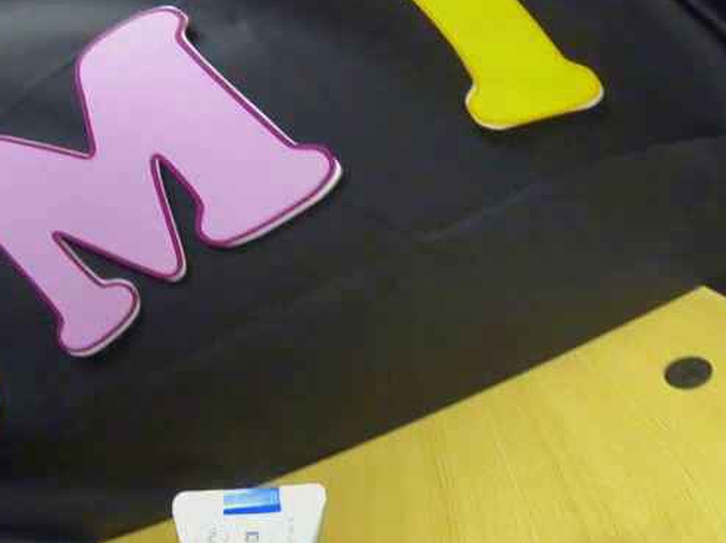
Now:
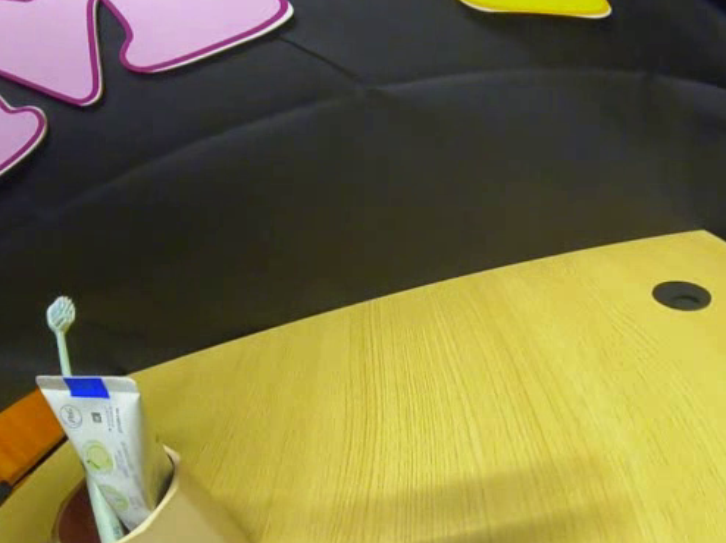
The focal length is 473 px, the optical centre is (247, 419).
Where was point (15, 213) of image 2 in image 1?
[118, 379]
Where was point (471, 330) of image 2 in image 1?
[521, 440]
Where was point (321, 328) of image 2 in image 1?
[396, 445]
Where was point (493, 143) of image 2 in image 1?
[515, 267]
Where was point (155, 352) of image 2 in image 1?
[251, 482]
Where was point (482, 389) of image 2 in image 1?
[537, 495]
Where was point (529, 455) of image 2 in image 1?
out of view
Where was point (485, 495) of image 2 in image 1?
out of view
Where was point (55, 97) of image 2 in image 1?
[142, 271]
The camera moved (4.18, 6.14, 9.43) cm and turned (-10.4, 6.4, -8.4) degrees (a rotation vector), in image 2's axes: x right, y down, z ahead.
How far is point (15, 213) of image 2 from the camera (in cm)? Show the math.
In image 1: (118, 379)
Lens distortion: too large to triangulate
Depth ≈ 40.0 cm
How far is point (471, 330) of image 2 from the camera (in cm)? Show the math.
In image 1: (521, 440)
Lens distortion: too large to triangulate
Depth ≈ 33.9 cm
